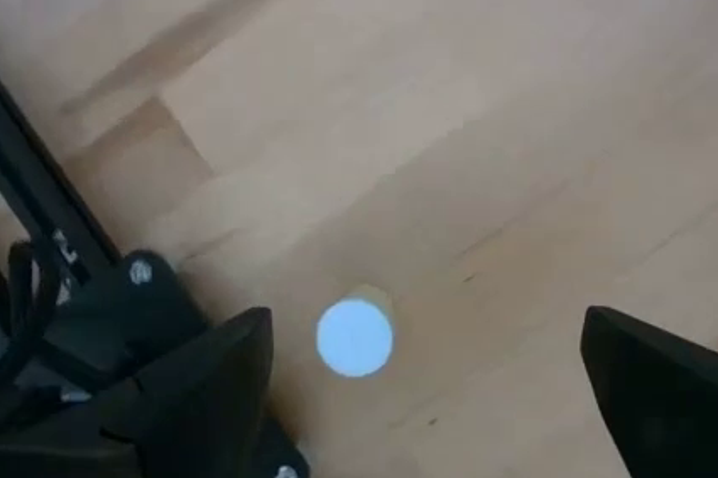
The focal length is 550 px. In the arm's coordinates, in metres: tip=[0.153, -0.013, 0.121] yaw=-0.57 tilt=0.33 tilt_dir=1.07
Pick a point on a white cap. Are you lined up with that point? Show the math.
White cap: at (355, 330)
Going straight down, the gripper lands at: (404, 277)
Gap right in the picture ≈ -0.019 m
Gap up in the picture ≈ -0.013 m
Picture right, in the arm's axes = (cos(yaw), sin(yaw)) = (cos(-0.57), sin(-0.57)) = (0.842, -0.540)
Picture up, in the arm's axes = (-sin(yaw), cos(yaw)) = (0.540, 0.842)
Move = gap right × picture right + gap up × picture up = -0.019 × (0.842, -0.540) + (-0.013) × (0.540, 0.842) = (-0.023, -0.001) m
Target = tip + move = (0.153, -0.013) + (-0.023, -0.001) = (0.130, -0.014) m
Length of the move = √((-0.023)² + (-0.001)²) = 0.023 m
Lined up (within 0.02 m)? 0.023 ≥ 0.02, so no
